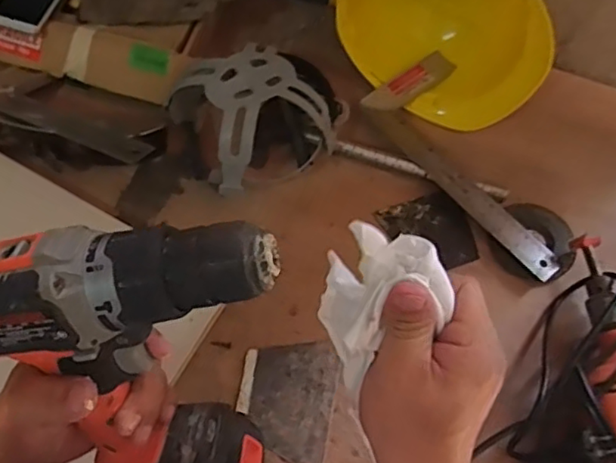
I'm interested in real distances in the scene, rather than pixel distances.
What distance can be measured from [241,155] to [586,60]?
538mm

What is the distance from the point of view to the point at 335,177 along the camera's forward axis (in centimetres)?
73.6

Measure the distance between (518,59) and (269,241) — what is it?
0.560 metres

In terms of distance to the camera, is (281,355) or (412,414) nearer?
(412,414)

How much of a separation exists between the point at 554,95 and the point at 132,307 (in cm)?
73.3

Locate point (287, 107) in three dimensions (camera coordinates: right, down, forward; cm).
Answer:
(-2.6, -15.4, 74.4)

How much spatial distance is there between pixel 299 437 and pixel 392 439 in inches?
11.83

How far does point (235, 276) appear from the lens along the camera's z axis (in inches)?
10.88

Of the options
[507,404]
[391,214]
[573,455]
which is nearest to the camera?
[573,455]

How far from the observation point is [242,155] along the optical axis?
642mm

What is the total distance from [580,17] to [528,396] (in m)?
0.489

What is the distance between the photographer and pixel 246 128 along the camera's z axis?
2.084 feet

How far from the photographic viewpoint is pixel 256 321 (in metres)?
0.653

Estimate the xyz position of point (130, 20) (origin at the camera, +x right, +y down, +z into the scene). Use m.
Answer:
(-0.228, -0.270, 0.756)

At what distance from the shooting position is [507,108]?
0.752 meters

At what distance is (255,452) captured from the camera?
405 mm

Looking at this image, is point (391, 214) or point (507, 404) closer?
point (507, 404)

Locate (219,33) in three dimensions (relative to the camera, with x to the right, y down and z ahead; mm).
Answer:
(-124, -276, 832)

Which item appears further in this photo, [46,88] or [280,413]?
[46,88]

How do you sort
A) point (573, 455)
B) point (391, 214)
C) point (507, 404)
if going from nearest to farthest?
point (573, 455), point (507, 404), point (391, 214)

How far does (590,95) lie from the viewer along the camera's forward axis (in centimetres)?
86.0

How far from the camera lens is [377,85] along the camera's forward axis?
77.9 centimetres

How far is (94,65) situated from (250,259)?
0.562 m
